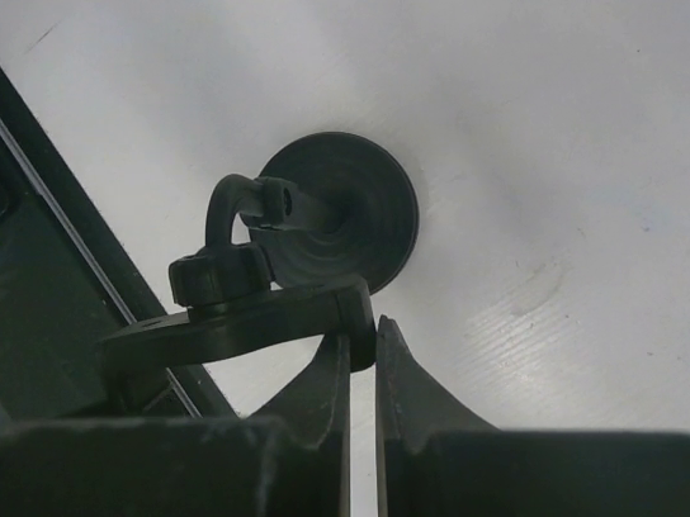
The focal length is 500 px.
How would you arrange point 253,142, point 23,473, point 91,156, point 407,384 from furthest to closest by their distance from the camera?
point 91,156, point 253,142, point 407,384, point 23,473

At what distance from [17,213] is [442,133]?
326mm

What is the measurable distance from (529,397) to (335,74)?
0.813 ft

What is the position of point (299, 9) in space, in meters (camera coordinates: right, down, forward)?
(-0.030, -0.166, 0.334)

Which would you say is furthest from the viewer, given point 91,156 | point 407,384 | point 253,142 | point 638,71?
point 91,156

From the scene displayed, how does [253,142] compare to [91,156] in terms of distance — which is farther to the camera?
[91,156]

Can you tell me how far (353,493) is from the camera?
34.4 cm

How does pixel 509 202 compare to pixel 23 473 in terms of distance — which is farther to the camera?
pixel 509 202

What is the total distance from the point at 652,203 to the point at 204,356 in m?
0.28

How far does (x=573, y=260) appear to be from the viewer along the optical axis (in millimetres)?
303

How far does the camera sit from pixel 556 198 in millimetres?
303

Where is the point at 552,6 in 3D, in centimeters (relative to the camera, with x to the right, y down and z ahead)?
(12.7, -15.4, 29.8)

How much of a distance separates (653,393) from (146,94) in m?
0.40

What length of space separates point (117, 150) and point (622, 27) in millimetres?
347

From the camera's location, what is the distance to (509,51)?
30.5 centimetres

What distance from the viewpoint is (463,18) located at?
0.31 metres

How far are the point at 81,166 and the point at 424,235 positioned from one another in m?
0.26

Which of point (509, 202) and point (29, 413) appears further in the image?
point (29, 413)

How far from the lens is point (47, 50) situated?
38.0cm

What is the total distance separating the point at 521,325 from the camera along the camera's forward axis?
0.31 metres

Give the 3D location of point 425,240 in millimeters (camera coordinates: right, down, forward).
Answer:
(53, -12, 323)

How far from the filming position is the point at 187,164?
0.36 metres

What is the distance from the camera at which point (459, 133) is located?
0.32 meters
